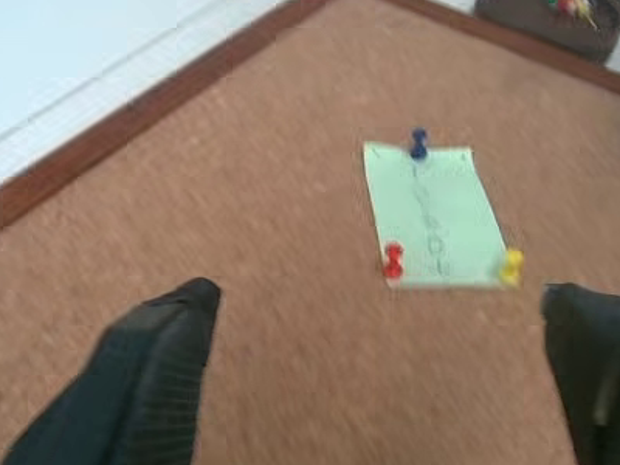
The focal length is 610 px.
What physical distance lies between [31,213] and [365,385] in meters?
0.142

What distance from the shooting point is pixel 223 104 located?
29.0cm

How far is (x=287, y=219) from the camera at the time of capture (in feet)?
0.798

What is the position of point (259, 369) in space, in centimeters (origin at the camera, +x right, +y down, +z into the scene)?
(-1.6, 4.5, 19.7)

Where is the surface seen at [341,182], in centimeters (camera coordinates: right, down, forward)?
(1.3, -2.1, 26.1)

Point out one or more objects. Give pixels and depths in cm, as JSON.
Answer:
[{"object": "brown tray", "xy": [552, 16], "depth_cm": 37.4}]

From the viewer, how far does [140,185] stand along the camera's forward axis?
9.84 inches

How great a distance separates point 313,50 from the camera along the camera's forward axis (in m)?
0.328

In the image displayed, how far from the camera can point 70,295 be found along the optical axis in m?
0.211

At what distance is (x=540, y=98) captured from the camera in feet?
1.040

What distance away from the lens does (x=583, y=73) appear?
336 mm

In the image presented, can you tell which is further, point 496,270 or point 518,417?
point 496,270

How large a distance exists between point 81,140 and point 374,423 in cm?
17.0

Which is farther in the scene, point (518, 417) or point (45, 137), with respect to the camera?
point (45, 137)

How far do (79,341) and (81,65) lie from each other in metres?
0.199

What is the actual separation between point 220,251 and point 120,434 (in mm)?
167

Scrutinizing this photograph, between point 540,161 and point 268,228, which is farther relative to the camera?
point 540,161

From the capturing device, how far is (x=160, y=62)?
0.350m
